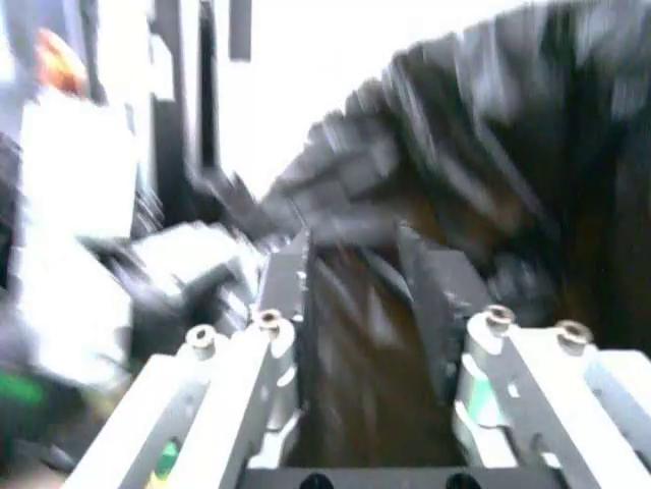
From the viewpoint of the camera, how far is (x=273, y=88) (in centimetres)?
62.7

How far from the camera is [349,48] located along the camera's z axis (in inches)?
19.80

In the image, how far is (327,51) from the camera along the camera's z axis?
1.742 ft

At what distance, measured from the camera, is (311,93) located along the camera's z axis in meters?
0.57

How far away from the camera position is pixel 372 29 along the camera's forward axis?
18.59 inches
